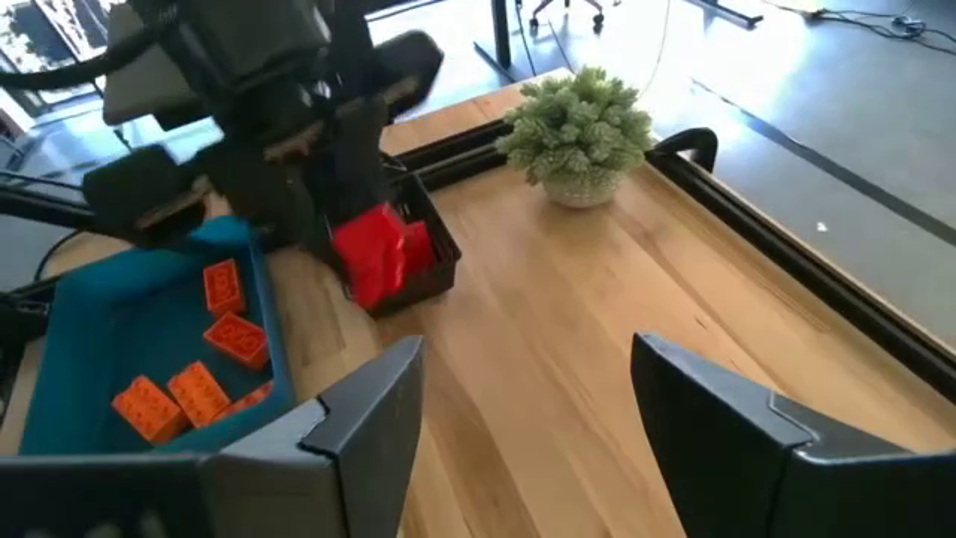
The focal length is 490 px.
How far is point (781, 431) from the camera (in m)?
0.06
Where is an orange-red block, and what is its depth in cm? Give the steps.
Pixel: (233, 335)
Opposite edges: (230, 355), (250, 323)
Size in pixels = sqrt((250 - 230)**2 + (355 - 323)**2) = 38 px
Physical size ~ 3.3 cm
Distance from the camera = focal length * physical size / size in pixels = 490 * 3.3 / 38 = 42.6 cm
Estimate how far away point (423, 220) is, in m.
0.51
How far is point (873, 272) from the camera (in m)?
1.50
